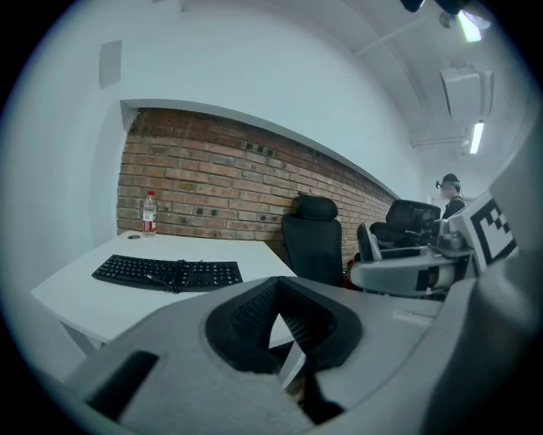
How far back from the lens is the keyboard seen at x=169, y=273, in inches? approx. 10.6in
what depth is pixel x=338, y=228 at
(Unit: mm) approx. 859mm
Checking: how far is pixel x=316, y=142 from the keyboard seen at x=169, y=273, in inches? approx. 36.1in
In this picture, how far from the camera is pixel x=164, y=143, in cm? approx. 49.5cm
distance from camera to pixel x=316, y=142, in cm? approx. 69.7cm
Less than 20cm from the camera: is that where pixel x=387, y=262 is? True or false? true
